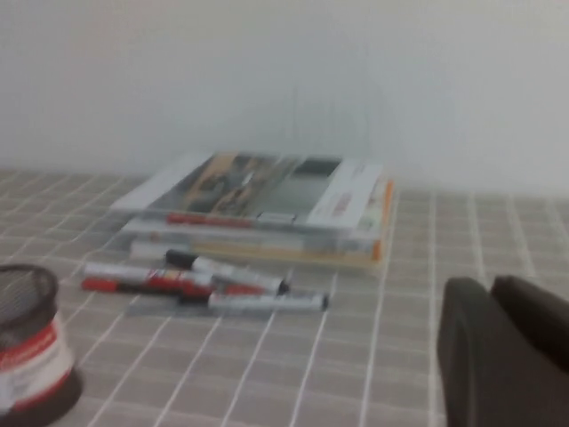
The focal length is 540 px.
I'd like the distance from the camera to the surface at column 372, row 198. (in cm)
62.8 centimeters or so.
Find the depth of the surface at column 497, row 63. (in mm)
692 millimeters.
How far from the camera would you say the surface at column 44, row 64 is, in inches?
Estimated at 32.5 inches.
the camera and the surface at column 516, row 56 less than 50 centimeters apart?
no
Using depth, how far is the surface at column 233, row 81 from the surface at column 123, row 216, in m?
It's about 0.266 meters.
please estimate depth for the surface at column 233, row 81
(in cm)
About 77.4 centimeters from the camera.
